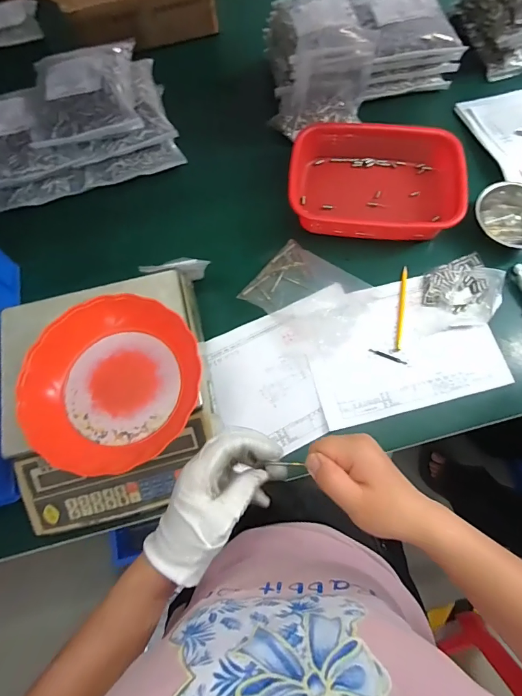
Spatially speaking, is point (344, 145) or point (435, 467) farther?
point (435, 467)

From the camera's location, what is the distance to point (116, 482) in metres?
0.54

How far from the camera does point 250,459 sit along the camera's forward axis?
33.6cm

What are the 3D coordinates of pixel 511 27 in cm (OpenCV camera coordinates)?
(44.6, -56.9, 66.3)

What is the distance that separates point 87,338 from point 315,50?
567mm

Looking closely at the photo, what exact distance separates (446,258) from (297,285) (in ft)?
0.93

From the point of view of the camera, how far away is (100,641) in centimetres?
31.4

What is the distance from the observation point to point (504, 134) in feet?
2.26

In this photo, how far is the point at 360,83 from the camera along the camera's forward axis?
702 millimetres

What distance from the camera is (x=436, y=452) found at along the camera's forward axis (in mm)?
1186

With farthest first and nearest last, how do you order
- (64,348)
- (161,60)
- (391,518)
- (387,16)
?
(161,60) → (387,16) → (64,348) → (391,518)

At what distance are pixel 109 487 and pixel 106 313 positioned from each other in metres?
0.22

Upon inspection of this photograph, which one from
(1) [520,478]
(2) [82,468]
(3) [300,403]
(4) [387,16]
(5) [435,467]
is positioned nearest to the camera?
(2) [82,468]

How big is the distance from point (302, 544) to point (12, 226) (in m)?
0.71

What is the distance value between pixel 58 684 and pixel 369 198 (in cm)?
72.3

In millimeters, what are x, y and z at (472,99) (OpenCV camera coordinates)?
(413, -483, 737)

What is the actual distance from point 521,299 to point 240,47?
2.599 ft

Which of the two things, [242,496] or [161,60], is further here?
[161,60]

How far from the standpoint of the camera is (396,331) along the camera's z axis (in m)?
0.63

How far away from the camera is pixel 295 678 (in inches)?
9.09

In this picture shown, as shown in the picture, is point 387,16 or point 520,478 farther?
point 520,478

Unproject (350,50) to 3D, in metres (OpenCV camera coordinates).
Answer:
(0.153, -0.509, 0.653)

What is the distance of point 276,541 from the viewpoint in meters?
0.45
